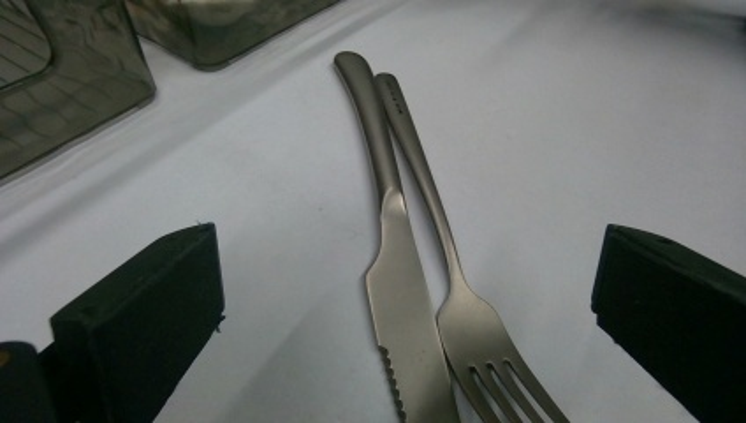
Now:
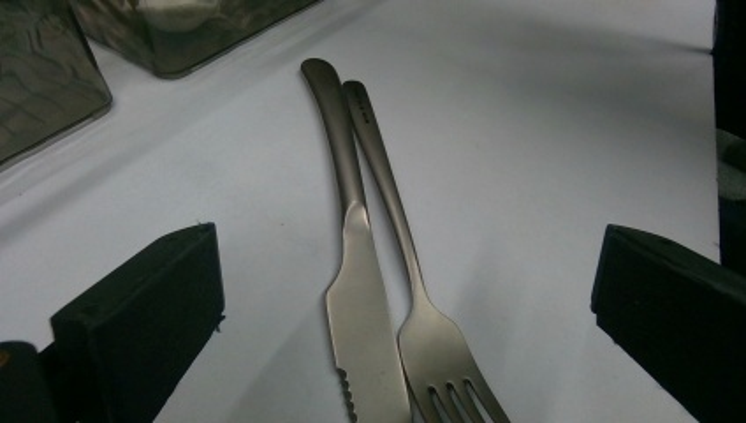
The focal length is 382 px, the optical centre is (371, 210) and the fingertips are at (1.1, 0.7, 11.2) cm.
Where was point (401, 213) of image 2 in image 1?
[437, 201]
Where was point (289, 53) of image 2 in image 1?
[321, 46]
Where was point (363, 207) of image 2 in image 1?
[399, 193]
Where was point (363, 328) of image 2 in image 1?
[403, 308]
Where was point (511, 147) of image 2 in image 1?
[542, 139]
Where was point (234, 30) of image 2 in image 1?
[269, 25]
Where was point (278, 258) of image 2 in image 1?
[318, 241]
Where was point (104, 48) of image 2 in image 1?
[147, 42]
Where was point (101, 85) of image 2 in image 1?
[146, 76]
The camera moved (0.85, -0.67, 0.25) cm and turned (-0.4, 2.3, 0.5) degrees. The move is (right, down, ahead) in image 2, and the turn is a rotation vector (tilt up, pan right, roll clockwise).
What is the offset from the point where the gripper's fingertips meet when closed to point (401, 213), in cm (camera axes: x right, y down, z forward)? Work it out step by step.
Same point in image 1: (437, 201)
Lens distortion: small
Without the rotation = (437, 201) rotated by (0.4, -2.3, -0.5) degrees = (421, 198)
Parallax in x = 421 - 401 = 20 px
Pixels from centre = 421 - 371 = 50 px
Depth = (focal length * move right - pixels from centre * move ahead) / parallax = (382 * 0.85 - 50 * 0.25) / 20 = (324.7 - 12.5) / 20 = 312.2 / 20 = 15.6 cm
Right of the camera = (x - centre x) * depth / focal length = (401 - 371) * 15.6 / 382 = 1.2 cm
Down from the camera = (y - centre y) * depth / focal length = (213 - 210) * 15.6 / 382 = 0.1 cm
Offset = (right, down, depth) - fingertips = (1.2, 0.1, 15.6) - (1.1, 0.7, 11.2) = (0.1, -0.6, 4.4) cm
Between the fingers? no
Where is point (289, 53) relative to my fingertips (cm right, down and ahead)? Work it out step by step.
Same point in image 1: (321, 46)
Lens distortion: small
Without the rotation = (321, 46) rotated by (0.4, -2.3, -0.5) degrees = (304, 42)
Parallax in x = 304 - 289 = 15 px
Pixels from centre = 304 - 371 = -67 px
Depth = (focal length * move right - pixels from centre * move ahead) / parallax = (382 * 0.85 - (-67) * 0.25) / 15 = (324.7 - (-16.75)) / 15 = 341.45 / 15 = 22.8 cm
Right of the camera = (x - centre x) * depth / focal length = (289 - 371) * 22.8 / 382 = -4.9 cm
Down from the camera = (y - centre y) * depth / focal length = (53 - 210) * 22.8 / 382 = -9.4 cm
Offset = (right, down, depth) - fingertips = (-4.9, -9.4, 22.8) - (1.1, 0.7, 11.2) = (-6.0, -10.1, 11.6) cm
Between the fingers? no
